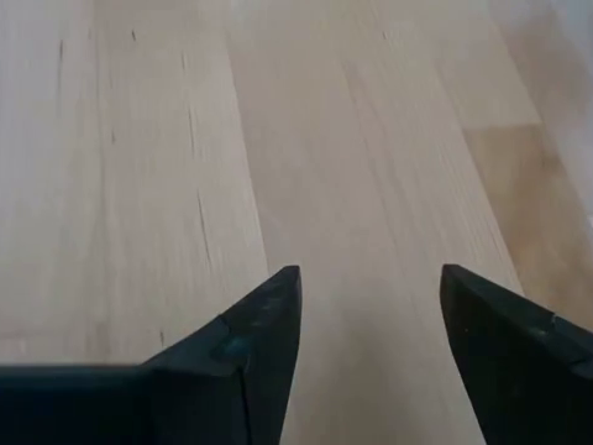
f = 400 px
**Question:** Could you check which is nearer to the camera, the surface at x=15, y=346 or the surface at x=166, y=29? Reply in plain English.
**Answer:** Going with the surface at x=15, y=346.

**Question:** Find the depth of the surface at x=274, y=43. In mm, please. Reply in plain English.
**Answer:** 170 mm, roughly.

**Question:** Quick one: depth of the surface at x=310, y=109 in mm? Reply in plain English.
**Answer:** It's 161 mm away.

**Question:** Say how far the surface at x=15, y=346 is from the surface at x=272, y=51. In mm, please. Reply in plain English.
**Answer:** ~135 mm

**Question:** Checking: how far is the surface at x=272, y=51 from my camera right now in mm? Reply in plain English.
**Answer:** Roughly 168 mm from the viewpoint.

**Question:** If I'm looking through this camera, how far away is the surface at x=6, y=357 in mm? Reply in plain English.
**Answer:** The depth is 110 mm.

